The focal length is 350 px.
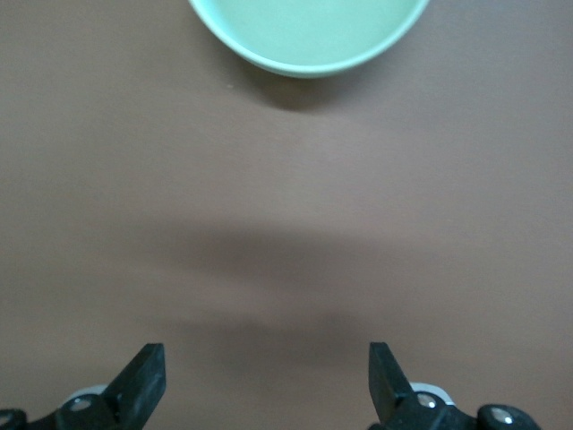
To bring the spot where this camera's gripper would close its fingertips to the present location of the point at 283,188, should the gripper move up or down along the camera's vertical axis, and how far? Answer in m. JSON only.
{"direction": "up", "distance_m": 0.083}

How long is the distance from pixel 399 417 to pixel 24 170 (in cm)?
26.5

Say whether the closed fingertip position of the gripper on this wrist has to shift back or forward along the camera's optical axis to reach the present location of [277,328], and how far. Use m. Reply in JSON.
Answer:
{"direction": "forward", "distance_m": 0.077}

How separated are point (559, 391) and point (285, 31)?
309 mm

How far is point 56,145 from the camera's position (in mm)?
231

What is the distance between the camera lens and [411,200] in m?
0.234

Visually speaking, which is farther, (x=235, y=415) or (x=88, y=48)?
(x=235, y=415)

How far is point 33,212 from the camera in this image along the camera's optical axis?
0.235 meters

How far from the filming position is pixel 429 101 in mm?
228

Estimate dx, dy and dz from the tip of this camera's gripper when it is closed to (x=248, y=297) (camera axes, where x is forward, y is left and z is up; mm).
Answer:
(75, 18, 8)

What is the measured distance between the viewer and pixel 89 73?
227 mm

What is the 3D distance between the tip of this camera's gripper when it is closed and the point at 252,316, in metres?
0.078

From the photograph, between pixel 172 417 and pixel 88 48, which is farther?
pixel 172 417

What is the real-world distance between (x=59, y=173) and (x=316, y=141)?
6.87 inches

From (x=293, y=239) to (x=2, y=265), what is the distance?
0.663 feet

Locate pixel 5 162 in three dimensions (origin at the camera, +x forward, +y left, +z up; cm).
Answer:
(23.2, 19.1, 3.8)

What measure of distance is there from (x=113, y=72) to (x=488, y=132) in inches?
9.92

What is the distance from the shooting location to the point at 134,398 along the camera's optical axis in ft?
0.401

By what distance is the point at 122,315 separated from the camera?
0.790 ft

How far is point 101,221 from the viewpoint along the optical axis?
23.5cm

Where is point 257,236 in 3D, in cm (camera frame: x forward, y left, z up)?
(23.6, 2.2, -1.2)

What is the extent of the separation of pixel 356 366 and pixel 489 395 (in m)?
0.098

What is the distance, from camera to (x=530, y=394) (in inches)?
9.69

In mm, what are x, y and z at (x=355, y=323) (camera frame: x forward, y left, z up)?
(242, -46, -73)
